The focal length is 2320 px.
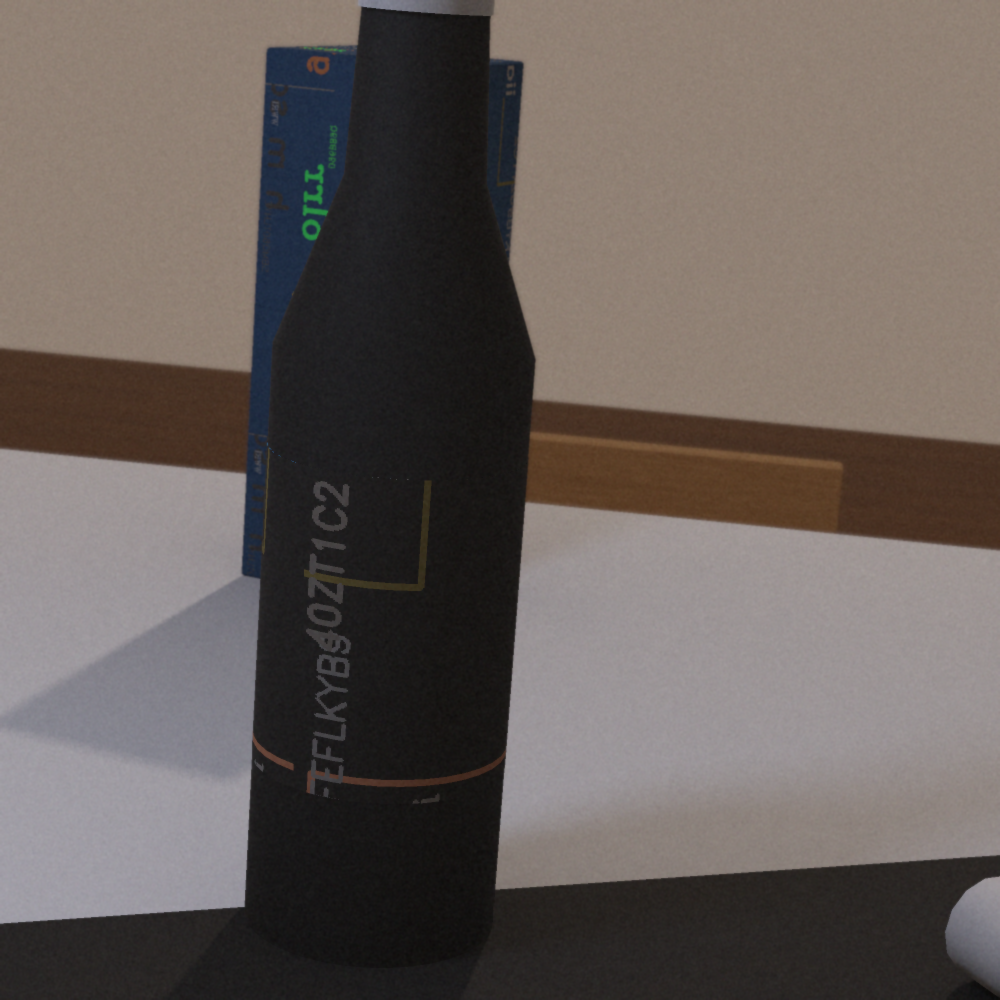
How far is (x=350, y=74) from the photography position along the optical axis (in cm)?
79.6

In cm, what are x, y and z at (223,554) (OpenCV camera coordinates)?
(-10.5, 2.1, 87.9)

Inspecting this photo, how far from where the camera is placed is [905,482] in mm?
4585

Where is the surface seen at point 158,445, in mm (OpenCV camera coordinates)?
(-651, -104, 4427)

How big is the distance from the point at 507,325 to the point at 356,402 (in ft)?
0.127

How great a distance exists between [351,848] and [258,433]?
1.095ft

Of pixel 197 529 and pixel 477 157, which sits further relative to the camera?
pixel 197 529

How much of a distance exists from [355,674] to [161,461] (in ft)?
12.571

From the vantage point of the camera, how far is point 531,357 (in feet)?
1.715

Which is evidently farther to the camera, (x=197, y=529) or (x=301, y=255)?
(x=197, y=529)

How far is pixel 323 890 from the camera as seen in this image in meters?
0.529

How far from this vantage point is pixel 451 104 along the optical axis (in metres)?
0.502

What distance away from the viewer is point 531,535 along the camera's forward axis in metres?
0.941

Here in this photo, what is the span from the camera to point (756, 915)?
1.891 ft

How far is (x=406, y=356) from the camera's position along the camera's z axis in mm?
500

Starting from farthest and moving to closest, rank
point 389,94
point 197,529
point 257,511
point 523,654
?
point 197,529 > point 257,511 > point 523,654 > point 389,94

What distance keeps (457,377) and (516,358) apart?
0.060ft

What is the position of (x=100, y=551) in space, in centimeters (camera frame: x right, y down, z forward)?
(-15.0, 1.9, 87.1)

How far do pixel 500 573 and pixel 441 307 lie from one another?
63 mm

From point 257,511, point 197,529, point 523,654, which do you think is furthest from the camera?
point 197,529

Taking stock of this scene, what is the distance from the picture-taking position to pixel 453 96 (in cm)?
50.2

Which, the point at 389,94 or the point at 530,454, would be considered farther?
the point at 530,454

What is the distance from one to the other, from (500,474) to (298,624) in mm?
56
